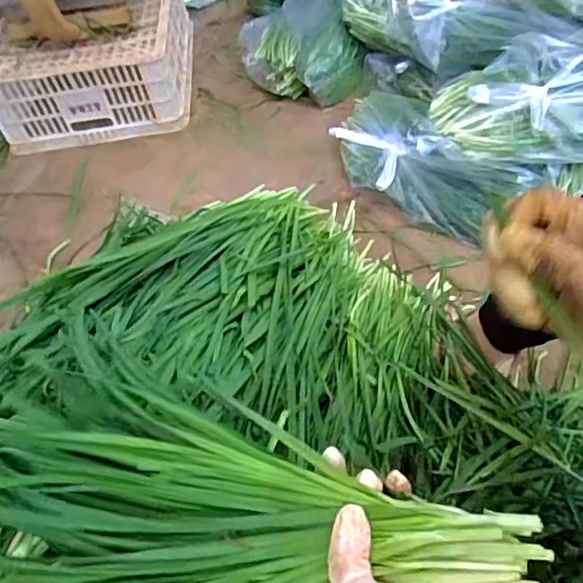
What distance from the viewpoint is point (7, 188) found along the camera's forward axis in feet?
4.132

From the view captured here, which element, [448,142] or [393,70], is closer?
[448,142]

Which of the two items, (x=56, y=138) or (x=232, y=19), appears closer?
(x=56, y=138)

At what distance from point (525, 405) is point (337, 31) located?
979mm

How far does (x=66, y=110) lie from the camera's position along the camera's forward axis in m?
1.261

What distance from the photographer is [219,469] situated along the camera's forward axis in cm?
37.9

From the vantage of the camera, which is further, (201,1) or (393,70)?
(201,1)

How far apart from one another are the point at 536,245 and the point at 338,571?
0.683ft

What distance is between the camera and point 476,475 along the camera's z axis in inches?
23.31

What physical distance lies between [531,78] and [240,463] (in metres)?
0.859

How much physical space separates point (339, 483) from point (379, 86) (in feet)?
3.727

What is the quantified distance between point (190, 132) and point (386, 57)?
0.492 m

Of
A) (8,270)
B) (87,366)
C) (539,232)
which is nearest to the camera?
(539,232)

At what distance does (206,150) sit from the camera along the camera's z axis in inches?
49.22

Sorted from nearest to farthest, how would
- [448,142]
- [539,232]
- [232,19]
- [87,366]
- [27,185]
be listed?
[539,232]
[87,366]
[448,142]
[27,185]
[232,19]

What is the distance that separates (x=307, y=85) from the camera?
1277 mm

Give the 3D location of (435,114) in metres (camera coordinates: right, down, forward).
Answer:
(0.273, -0.334, 1.000)

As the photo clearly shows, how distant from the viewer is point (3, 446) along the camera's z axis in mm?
435

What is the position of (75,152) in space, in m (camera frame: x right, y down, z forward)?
(-0.487, -0.320, 1.305)

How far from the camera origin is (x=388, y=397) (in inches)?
26.23

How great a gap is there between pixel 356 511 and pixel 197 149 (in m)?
1.048

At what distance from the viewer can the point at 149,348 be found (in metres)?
0.531

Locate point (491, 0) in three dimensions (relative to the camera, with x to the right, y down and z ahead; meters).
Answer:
(0.392, -0.570, 1.013)
